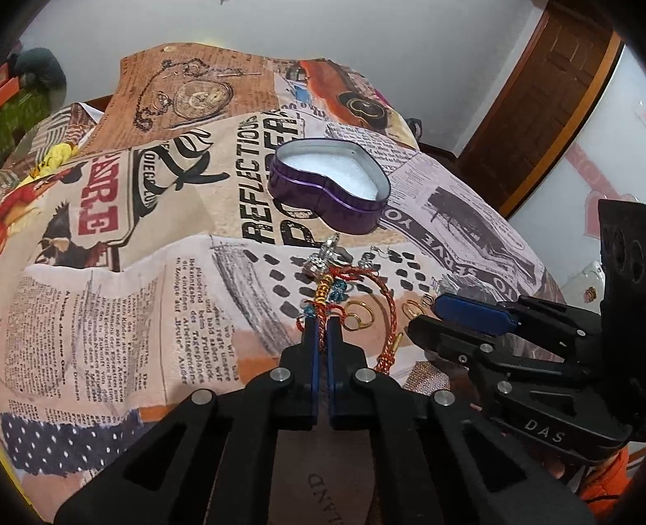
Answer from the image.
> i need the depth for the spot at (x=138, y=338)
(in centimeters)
It's about 10.1 centimeters away.
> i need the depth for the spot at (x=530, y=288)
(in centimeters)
It's about 20.8 centimeters away.
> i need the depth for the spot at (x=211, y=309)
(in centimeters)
It's about 11.4 centimeters away.
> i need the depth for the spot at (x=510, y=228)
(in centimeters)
It's about 27.8 centimeters away.
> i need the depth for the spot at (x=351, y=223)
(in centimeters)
It's about 19.0 centimeters away.
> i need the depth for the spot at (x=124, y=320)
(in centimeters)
It's about 10.8 centimeters away.
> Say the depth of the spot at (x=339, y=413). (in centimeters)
It's about 6.8 centimeters away.
